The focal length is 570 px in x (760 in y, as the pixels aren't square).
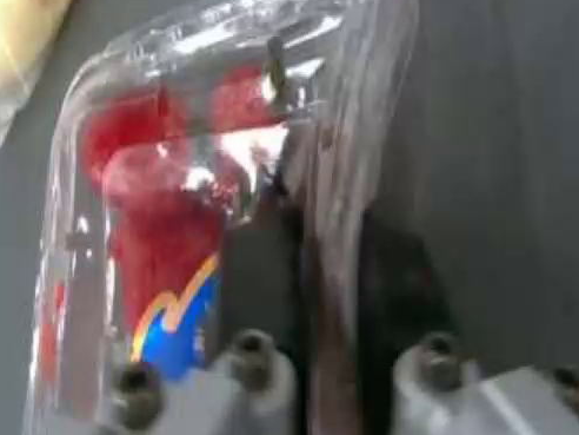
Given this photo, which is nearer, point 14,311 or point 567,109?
point 567,109

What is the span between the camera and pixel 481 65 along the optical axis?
0.424 ft

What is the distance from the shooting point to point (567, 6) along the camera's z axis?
12.2 cm

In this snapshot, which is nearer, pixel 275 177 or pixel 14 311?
pixel 275 177

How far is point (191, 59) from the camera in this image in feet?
0.46

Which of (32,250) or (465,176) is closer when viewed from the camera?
(465,176)

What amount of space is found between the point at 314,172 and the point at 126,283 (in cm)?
5.3

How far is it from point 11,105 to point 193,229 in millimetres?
130

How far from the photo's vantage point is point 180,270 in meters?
0.13

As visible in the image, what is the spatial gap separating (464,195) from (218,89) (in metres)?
0.06

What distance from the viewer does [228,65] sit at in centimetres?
13.5

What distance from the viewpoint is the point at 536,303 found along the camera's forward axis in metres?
0.11

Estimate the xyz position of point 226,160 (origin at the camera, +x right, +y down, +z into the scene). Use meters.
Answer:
(-0.015, -0.010, 0.132)

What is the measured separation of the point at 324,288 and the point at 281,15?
0.161ft

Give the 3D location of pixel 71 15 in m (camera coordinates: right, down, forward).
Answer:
(-0.087, -0.060, 0.222)

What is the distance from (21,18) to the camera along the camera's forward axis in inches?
8.16

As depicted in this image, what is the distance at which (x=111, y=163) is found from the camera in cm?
14.6

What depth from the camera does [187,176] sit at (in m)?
0.14

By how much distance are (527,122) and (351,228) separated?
0.132 ft

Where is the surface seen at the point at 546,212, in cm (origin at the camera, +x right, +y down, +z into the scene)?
(5.1, -0.1, 11.5)

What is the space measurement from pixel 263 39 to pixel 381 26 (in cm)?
2.7
